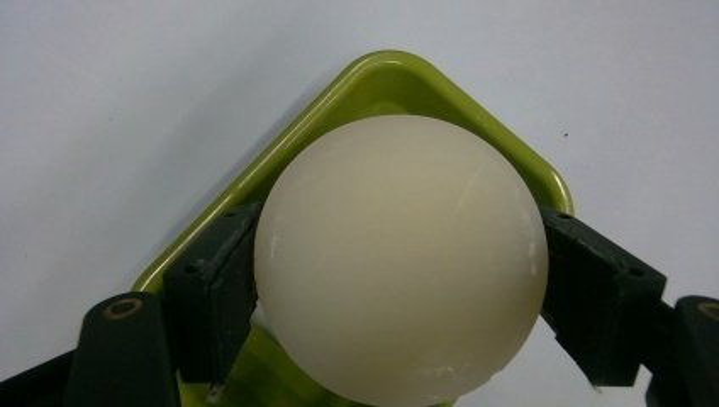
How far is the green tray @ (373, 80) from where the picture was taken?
Roughly 0.129 m
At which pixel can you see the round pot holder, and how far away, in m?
No round pot holder visible
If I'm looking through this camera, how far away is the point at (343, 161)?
Roughly 0.078 m
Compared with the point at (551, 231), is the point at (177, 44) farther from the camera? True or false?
True
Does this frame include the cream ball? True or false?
True
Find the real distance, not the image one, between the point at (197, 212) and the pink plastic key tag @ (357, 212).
Not in frame
